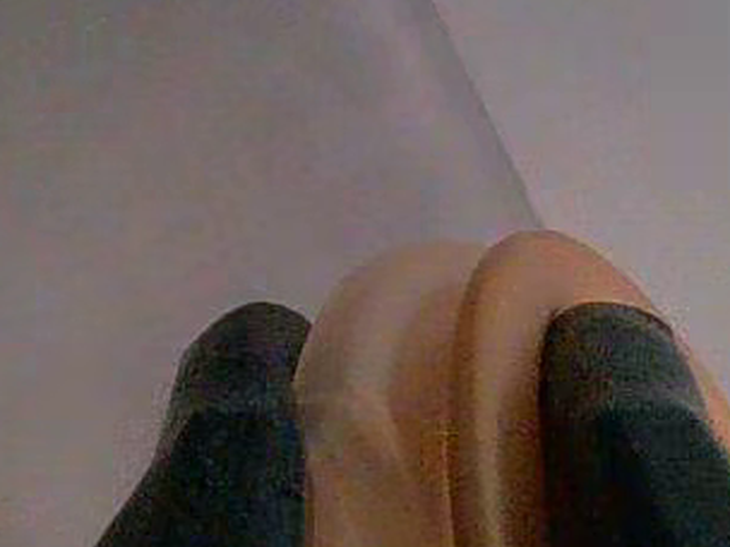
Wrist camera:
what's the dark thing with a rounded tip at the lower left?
It looks like one of the gripper's own fingers.
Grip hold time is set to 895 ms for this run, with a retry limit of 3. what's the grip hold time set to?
895 ms
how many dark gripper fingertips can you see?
There are two dark fingertips in view.
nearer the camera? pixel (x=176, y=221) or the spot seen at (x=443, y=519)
the spot seen at (x=443, y=519)
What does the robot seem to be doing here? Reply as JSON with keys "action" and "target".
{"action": "gripping or handling", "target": "rounded tan-orange item"}
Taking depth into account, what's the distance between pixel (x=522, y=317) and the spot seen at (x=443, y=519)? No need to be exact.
approximately 23 millimetres
